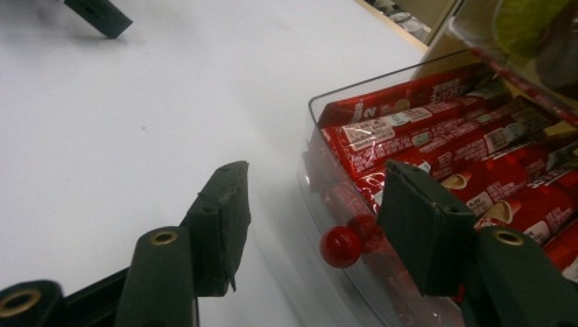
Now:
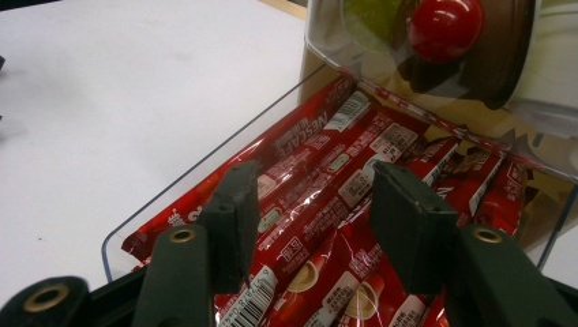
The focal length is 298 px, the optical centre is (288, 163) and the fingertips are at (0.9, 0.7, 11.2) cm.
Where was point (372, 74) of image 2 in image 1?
[515, 65]
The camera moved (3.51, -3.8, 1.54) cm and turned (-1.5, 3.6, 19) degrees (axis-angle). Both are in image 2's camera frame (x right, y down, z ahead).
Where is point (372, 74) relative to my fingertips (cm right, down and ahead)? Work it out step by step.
Match in image 1: (515, 65)
Lens distortion: small
Corrected for the turn = (515, 65) rotated by (1.5, -3.6, -19) degrees = (446, -3)
Parallax in y = -3 - 74 = -77 px
Pixels from centre = -3 - 163 = -166 px
Depth = (focal length * move down - pixels from centre * move ahead) / parallax = (298 * (-3.8) - (-166) * 1.54) / (-77) = (-1132.4 - (-255.64)) / (-77) = -876.76 / (-77) = 11.4 cm
Right of the camera = (x - centre x) * depth / focal length = (372 - 288) * 11.4 / 298 = 3.2 cm
Down from the camera = (y - centre y) * depth / focal length = (74 - 163) * 11.4 / 298 = -3.4 cm
From the fingertips = (right, down, depth) - fingertips = (3.2, -3.4, 11.4) - (0.9, 0.7, 11.2) = (2.3, -4.1, 0.2) cm
Between the fingers? no
